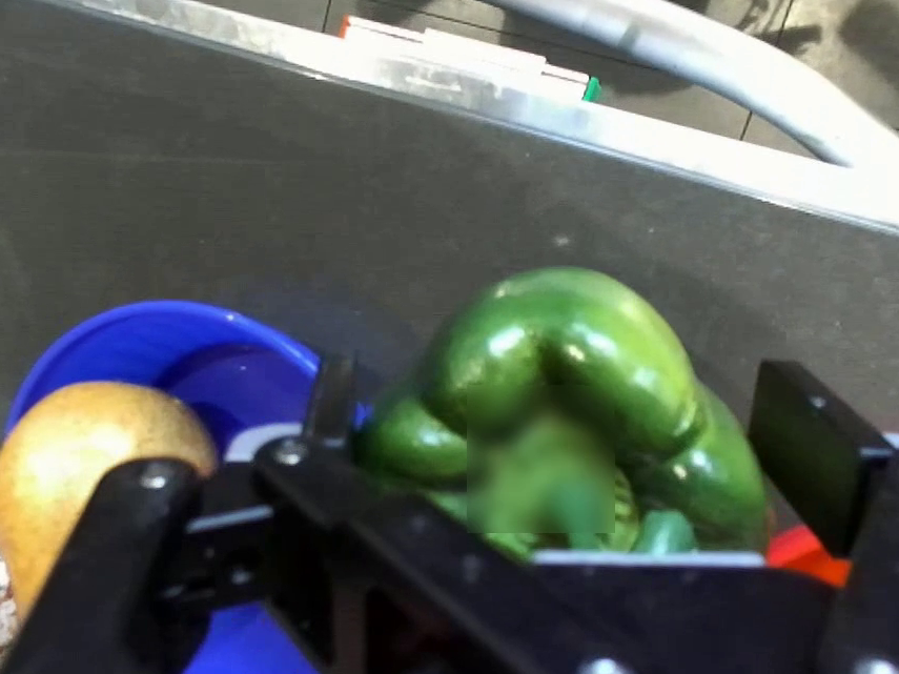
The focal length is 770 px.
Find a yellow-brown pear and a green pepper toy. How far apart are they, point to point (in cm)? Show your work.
Yellow-brown pear: pixel (101, 426), depth ≈ 22.8 cm
Green pepper toy: pixel (554, 424), depth ≈ 13.7 cm
Offset across the image ≈ 11.9 cm
Depth offset = 22.8 - 13.7 = 9.1 cm
Straight-line distance = √(offset across the image² + depth offset²) = √(11.9² + 9.1²) = 15.0 cm
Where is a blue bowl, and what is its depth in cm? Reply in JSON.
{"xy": [185, 347], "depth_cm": 26.9}
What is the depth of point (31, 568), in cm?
22.1
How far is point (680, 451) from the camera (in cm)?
13.5
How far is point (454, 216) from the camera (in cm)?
24.5
